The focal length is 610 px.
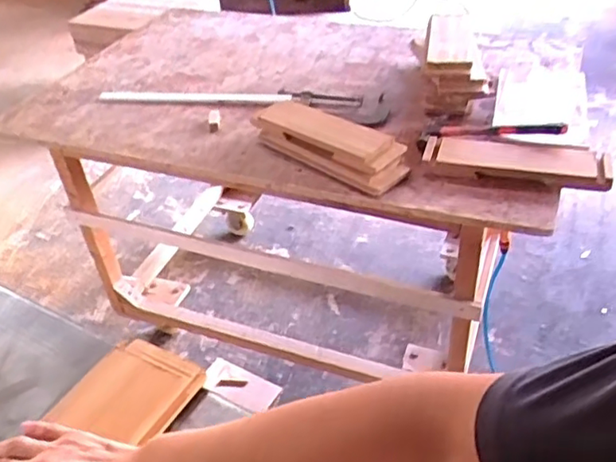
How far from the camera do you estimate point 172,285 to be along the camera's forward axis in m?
1.879

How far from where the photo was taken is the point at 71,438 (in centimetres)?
51.1

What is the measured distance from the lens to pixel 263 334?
1611 millimetres

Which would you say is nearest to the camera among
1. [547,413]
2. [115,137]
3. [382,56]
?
[547,413]

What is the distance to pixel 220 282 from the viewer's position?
6.893 feet

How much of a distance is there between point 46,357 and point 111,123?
33.42 inches

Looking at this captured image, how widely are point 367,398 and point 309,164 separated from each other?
0.807 meters

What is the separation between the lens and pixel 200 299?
1.999 meters

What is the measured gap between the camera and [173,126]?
1382mm

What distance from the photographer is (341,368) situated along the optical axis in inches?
60.50

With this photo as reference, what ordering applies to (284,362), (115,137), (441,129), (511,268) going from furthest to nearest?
(511,268) > (284,362) > (115,137) > (441,129)

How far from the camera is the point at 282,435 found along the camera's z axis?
420 millimetres

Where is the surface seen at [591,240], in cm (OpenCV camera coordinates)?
(96.6, 3.4, 208.0)

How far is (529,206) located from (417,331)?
927mm

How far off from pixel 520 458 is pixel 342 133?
2.915ft

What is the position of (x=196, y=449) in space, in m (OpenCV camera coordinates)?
(-0.081, 0.159, 0.445)

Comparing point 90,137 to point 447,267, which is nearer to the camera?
point 90,137

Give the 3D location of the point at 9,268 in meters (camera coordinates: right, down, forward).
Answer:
(-1.164, 0.148, 2.385)

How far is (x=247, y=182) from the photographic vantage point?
1.189m

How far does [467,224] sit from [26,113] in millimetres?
1049

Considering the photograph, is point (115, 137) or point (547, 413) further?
point (115, 137)

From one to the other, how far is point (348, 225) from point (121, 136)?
1082 mm
